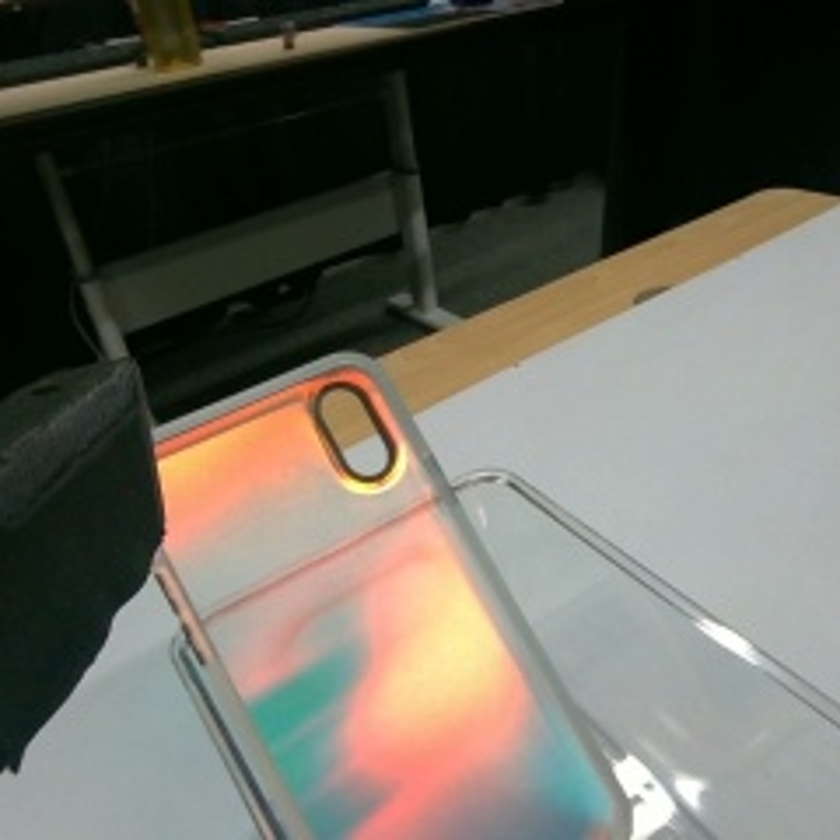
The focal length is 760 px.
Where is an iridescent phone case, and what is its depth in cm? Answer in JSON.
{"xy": [397, 726], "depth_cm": 17.8}
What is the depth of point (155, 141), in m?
1.56
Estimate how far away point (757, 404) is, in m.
0.36
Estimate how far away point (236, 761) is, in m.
0.15
